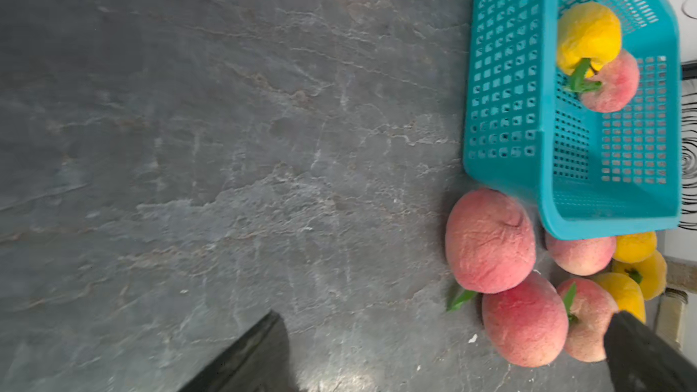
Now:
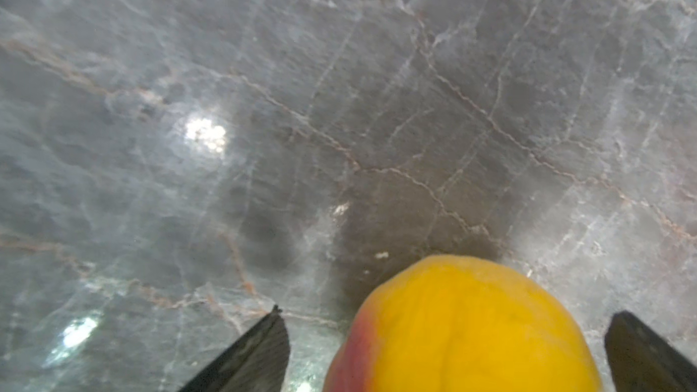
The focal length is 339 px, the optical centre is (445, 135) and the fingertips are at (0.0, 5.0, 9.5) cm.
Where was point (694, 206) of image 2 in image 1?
[400, 285]
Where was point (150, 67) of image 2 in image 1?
out of view
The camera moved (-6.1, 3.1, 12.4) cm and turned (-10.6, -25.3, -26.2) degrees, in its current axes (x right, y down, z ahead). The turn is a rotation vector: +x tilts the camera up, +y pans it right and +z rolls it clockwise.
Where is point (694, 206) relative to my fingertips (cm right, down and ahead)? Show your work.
In image 1: (400, 285)
Lens distortion: small
Corrected for the turn = (400, 285) rotated by (10.6, 25.3, 26.2) degrees = (501, 217)
Disparity in x = 501 - 694 = -193 px
Pixels from centre = 501 - 445 = 56 px
Depth = (focal length × move right - pixels from centre × move ahead) / disparity = (339 × (-6.1) - 56 × 12.4) / (-193) = (-2067.9 - 694.4) / (-193) = -2762.3 / (-193) = 14.3 cm
Right of the camera ≈ 10.5 cm
Down from the camera ≈ 2.8 cm
From the fingertips = (right, down, depth) - fingertips = (10.5, 2.8, 14.3) - (0.0, 5.0, 9.5) = (10.5, -2.2, 4.8) cm
Between the fingers? no
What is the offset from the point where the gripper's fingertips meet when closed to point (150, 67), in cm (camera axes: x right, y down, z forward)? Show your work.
In image 1: out of view, so can't triangulate
Estimated depth ≈ 8.1 cm
Right of the camera = (x - centre x) × depth / focal length = (150 - 445) × 8.1 / 339 = -7.0 cm
Down from the camera = (y - centre y) × depth / focal length = (67 - 135) × 8.1 / 339 = -1.6 cm
From the fingertips = (right, down, depth) - fingertips = (-7.0, -1.6, 8.1) - (0.0, 5.0, 9.5) = (-7.0, -6.6, -1.4) cm
Between the fingers? no
